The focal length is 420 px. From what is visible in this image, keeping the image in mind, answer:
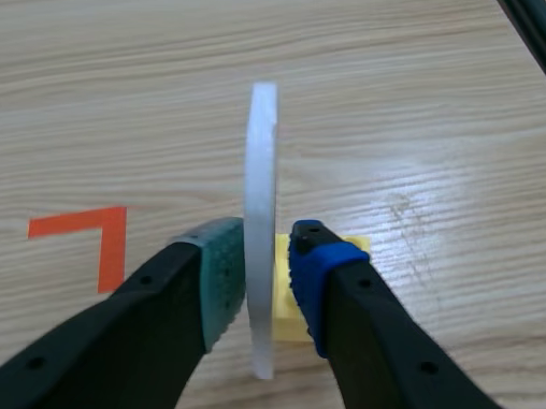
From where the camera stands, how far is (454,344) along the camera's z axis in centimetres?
15.5

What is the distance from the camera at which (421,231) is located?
181mm

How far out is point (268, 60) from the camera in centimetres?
24.6

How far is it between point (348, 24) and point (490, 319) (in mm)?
190

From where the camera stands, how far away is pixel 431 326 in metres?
0.16

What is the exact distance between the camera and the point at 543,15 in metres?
0.24

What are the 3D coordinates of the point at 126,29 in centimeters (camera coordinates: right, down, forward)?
(-9.0, -10.8, 26.9)

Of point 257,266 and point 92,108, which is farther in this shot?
point 92,108

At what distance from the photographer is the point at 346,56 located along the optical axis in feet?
0.80

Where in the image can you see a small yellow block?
(293,319)

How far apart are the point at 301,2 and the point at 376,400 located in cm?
26.2

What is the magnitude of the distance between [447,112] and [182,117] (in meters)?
0.14

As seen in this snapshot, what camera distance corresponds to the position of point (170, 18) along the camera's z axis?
27.2 centimetres

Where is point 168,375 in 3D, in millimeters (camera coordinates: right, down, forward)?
(-21, 35, 87)

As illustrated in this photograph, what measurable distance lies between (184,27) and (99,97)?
70 millimetres

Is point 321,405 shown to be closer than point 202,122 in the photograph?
Yes

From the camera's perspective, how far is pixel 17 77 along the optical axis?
25.2cm

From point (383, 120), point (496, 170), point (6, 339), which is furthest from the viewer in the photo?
point (383, 120)
